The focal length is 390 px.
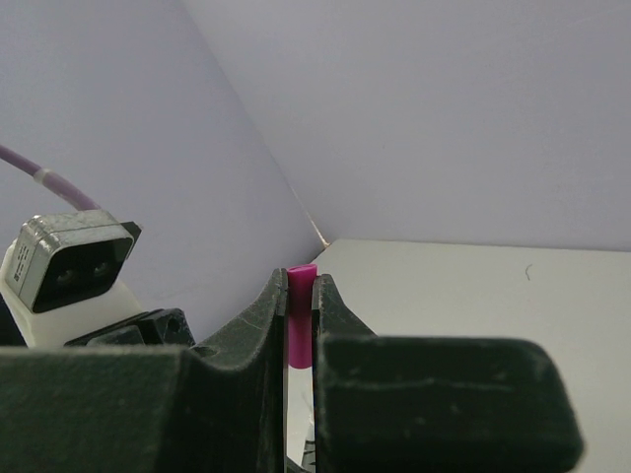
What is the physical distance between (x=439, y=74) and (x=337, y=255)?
0.462 m

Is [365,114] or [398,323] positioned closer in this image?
[398,323]

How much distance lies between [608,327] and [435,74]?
37.7cm

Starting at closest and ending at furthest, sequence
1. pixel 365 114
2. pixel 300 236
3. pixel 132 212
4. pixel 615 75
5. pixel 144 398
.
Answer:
pixel 144 398 < pixel 615 75 < pixel 365 114 < pixel 132 212 < pixel 300 236

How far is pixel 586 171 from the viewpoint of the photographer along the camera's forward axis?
1.581 ft

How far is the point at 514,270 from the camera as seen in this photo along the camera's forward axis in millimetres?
573

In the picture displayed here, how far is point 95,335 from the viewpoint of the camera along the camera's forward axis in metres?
0.182

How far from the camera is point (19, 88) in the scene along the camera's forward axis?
1.995ft

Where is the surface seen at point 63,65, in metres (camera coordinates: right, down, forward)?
(-0.435, -0.282, 0.642)

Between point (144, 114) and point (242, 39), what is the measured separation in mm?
232

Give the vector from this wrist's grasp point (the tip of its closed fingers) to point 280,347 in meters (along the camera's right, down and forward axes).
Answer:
(-0.005, 0.006, -0.072)

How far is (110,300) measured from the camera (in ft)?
0.668

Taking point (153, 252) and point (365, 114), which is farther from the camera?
point (153, 252)

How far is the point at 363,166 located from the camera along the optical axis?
0.738 metres

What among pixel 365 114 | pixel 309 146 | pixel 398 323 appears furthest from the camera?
pixel 309 146

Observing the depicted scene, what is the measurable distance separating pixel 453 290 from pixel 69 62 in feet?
2.412

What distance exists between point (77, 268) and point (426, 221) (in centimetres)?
62.4

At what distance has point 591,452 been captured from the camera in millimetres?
333

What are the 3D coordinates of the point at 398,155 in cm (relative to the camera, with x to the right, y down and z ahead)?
(12.9, -13.4, 66.2)

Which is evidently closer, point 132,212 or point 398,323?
point 398,323

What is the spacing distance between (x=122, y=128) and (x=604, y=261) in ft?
2.618

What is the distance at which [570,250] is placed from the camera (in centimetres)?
55.2

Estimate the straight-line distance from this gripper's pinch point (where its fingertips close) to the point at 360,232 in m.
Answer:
0.736

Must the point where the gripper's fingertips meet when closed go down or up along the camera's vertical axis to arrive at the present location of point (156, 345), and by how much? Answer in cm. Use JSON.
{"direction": "down", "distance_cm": 4.1}

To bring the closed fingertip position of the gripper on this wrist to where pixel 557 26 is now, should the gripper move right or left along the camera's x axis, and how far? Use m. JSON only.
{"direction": "right", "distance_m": 0.253}

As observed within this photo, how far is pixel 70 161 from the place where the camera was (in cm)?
65.6

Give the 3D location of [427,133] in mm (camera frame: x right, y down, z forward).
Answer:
(162, -155, 599)
